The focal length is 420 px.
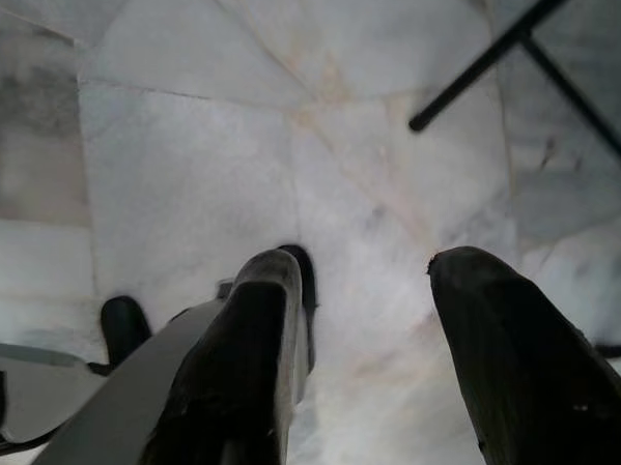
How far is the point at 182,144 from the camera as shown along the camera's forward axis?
64.2 cm

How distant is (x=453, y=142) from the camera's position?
2.048 feet

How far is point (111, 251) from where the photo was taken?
0.649 meters

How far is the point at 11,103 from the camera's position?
2.137 feet

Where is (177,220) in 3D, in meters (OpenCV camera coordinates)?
(-0.206, -0.019, 0.645)

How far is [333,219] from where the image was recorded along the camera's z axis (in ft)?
2.085

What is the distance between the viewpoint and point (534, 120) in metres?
0.618

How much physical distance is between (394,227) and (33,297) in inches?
22.68

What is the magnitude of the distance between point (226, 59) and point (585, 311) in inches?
26.01

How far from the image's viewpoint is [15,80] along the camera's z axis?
2.134 ft

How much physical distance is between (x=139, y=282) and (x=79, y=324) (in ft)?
0.390

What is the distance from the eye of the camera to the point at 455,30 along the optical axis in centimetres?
62.0

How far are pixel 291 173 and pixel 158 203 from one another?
0.213 metres

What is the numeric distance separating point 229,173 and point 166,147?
107 mm

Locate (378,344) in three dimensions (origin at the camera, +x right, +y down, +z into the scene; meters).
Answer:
(0.103, 0.170, 0.638)

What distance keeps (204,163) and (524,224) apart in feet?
1.610

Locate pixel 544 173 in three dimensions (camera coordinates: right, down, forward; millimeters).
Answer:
(347, -88, 621)

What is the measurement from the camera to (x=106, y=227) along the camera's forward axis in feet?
2.127
